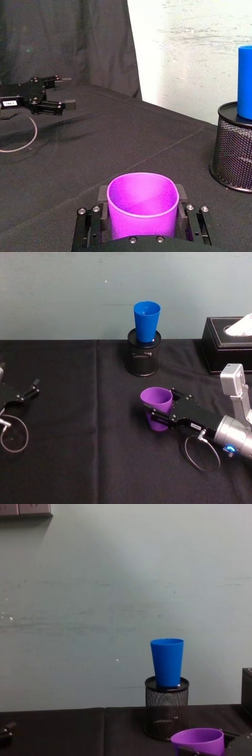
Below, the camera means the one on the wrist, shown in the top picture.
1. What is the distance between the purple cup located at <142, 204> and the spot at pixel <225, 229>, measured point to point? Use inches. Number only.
4.7
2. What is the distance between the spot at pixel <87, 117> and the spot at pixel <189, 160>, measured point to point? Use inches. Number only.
11.8
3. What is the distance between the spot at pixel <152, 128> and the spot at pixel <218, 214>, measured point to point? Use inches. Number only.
9.7
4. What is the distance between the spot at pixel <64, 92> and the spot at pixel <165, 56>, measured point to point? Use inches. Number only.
18.0
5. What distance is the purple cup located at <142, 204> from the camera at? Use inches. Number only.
6.7
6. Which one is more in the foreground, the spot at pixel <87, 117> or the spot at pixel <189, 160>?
spot at pixel <189, 160>
